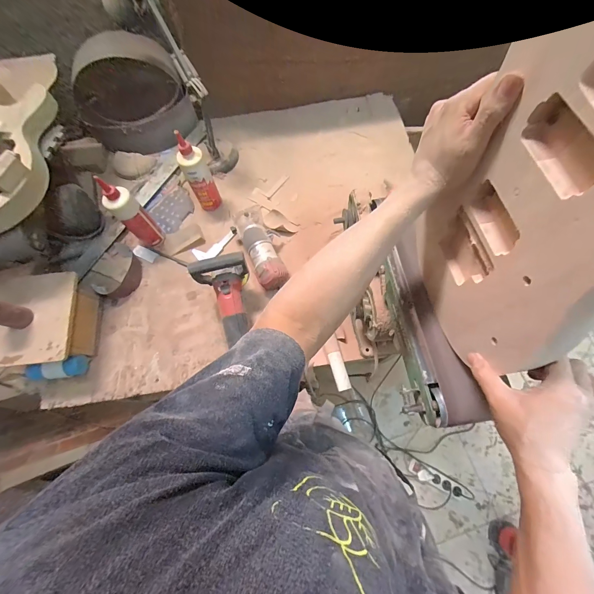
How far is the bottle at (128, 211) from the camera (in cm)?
75.8
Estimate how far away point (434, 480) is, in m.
1.175
